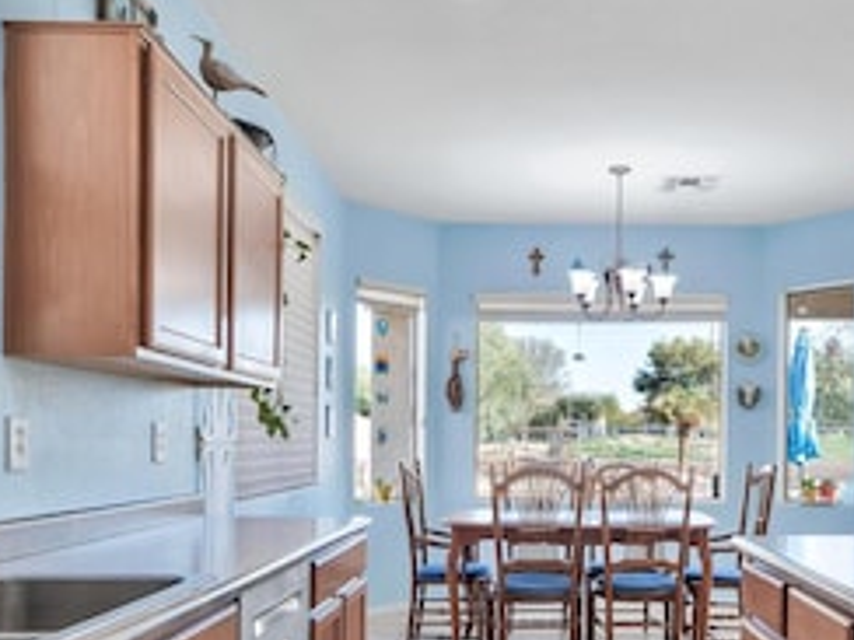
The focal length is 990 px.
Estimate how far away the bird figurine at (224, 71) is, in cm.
272.7
